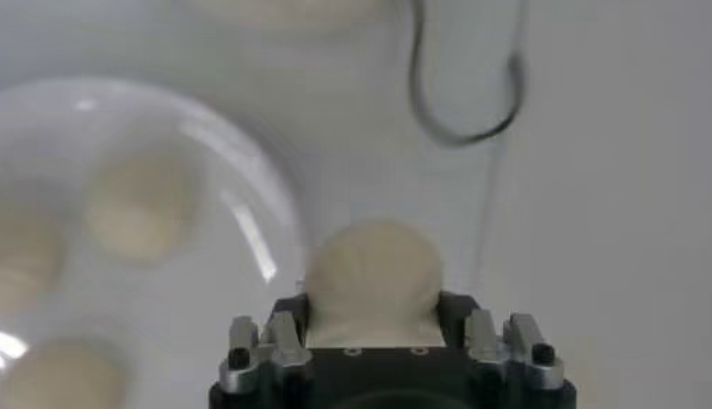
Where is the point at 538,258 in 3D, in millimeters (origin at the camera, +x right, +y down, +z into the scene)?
(223, 66, 565)

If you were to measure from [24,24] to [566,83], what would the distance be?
57.8 centimetres

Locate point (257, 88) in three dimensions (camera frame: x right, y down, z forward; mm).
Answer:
(-91, -107, 425)

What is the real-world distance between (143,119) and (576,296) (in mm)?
538

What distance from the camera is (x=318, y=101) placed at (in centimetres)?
45.0

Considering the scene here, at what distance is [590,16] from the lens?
1.993ft

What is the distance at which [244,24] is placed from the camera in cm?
41.1

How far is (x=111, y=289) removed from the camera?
37.1cm

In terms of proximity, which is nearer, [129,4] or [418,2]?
[129,4]

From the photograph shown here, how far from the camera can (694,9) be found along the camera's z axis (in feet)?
2.290

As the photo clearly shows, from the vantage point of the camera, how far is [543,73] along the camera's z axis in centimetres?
57.1

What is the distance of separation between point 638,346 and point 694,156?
29.9 centimetres

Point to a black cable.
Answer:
[418, 84]

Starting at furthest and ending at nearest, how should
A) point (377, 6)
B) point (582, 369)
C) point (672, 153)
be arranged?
point (672, 153) > point (582, 369) > point (377, 6)

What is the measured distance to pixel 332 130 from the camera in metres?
0.456

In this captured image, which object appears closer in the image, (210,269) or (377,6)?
(210,269)

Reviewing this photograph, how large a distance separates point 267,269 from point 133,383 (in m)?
0.140

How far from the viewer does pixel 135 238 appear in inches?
14.84
